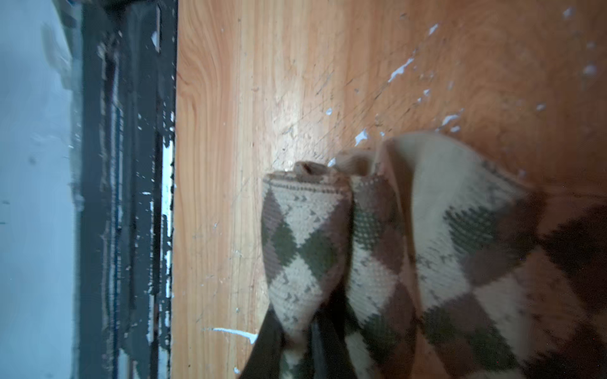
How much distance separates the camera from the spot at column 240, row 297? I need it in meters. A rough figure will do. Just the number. 0.13
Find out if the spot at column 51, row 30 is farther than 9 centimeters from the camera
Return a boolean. true
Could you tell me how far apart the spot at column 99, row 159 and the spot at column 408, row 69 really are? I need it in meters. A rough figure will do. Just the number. 0.24
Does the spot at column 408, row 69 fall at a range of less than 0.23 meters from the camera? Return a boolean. true
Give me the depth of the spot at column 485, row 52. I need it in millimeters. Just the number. 83
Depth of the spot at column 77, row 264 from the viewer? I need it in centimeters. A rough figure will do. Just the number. 20
